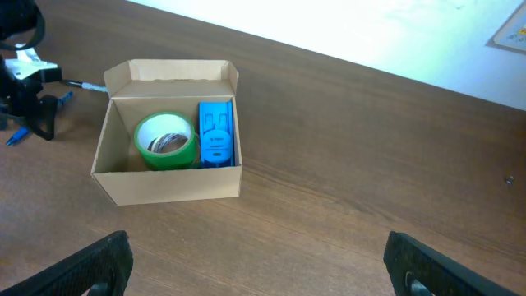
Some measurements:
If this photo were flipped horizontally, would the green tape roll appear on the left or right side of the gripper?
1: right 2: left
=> 1
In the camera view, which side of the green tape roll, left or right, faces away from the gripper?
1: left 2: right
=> 1
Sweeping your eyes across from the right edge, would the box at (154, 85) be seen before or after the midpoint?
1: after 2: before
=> 1
